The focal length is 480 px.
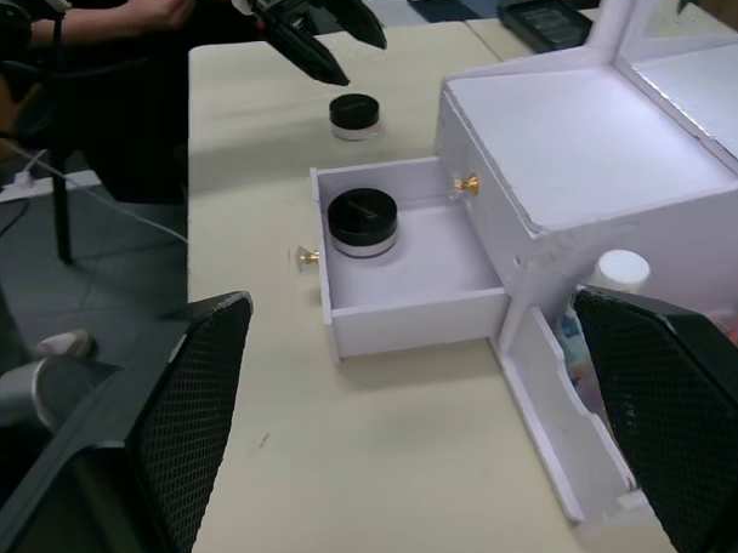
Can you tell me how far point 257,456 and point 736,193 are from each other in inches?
11.62

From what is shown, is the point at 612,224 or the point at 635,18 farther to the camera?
the point at 635,18

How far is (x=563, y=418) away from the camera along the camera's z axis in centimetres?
25.1

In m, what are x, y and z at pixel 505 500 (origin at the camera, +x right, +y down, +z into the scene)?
(0.076, 0.124, 0.264)

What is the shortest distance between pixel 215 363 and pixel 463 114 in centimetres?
26.7

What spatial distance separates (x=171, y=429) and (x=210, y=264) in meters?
0.326

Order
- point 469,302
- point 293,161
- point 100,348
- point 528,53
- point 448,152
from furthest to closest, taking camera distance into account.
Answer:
point 100,348, point 528,53, point 293,161, point 448,152, point 469,302

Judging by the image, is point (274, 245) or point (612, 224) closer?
point (612, 224)

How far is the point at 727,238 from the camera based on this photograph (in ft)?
0.881

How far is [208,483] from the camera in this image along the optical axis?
0.252ft

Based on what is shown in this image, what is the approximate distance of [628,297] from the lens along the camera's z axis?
8.9 centimetres

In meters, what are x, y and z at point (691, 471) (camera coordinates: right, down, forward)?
(0.046, 0.028, 0.068)

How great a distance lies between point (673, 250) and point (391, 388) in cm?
18.4

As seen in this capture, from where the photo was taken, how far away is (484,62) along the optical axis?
607mm

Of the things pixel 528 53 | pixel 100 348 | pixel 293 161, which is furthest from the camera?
pixel 100 348

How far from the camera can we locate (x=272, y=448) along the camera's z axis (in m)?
0.282

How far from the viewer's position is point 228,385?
8.7cm

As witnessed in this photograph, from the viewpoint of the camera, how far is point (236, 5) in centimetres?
35.4

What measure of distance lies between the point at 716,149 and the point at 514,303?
141 mm

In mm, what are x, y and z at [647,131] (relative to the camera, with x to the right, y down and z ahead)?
(170, -88, 286)

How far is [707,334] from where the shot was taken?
0.072 metres

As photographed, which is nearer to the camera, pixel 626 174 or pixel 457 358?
pixel 626 174

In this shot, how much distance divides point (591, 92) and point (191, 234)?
0.322 m
